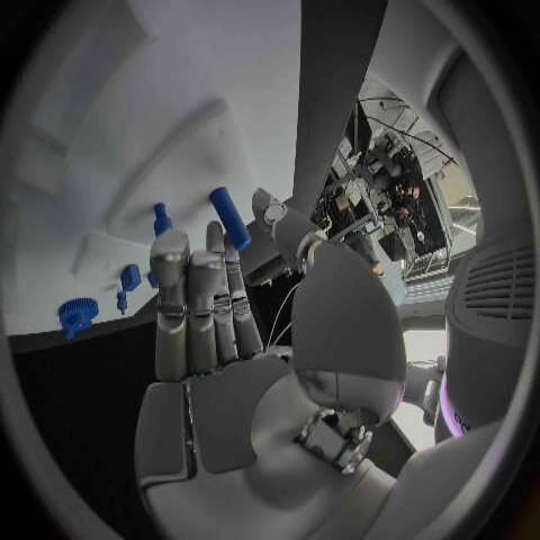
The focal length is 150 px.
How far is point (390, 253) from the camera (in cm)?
230.6
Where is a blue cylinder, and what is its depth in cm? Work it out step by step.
Position in the image: (219, 197)
Edge pixels: (216, 189), (244, 246)
Span in pixels = √((244 − 216)² + (246 − 189)²) = 64 px
Real span ≈ 4.8 cm
Distance from the camera = focal length × real span / span in pixels = 150 × 4.8 / 64 = 11.2 cm
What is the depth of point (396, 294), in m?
2.659
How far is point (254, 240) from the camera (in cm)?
32.0
